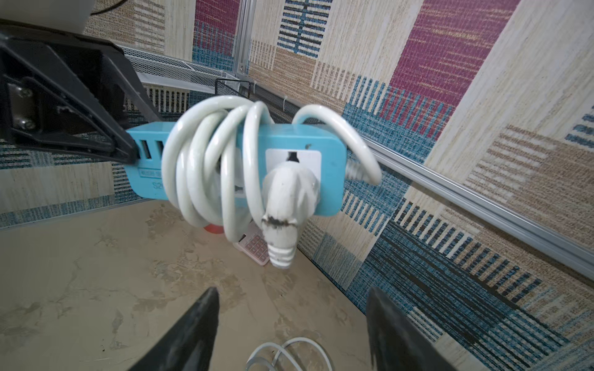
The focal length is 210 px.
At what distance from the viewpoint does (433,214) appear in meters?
0.44

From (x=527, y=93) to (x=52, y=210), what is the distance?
1.06 metres

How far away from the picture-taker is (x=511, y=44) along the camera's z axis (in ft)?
1.06

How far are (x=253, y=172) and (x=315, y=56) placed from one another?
53.3 centimetres

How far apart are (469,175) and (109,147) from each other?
0.52m

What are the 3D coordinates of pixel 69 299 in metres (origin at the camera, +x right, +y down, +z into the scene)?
(-0.428, 0.206, 0.398)

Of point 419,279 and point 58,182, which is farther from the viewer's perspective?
point 58,182

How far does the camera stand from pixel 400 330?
0.07 metres

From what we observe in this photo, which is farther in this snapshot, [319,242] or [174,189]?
[319,242]

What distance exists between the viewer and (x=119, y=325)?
388 mm

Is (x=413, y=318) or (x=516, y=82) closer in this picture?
(x=516, y=82)

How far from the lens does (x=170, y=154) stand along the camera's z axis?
0.12 metres

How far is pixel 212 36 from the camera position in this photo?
25.08 inches

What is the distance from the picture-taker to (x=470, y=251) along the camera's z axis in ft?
1.35

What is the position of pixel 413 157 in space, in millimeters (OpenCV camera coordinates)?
(256, -52, 445)

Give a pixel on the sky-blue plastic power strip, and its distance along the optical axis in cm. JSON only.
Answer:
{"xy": [289, 138], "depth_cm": 12.9}

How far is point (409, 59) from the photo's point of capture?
0.41 metres

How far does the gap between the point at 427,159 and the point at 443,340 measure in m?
0.38
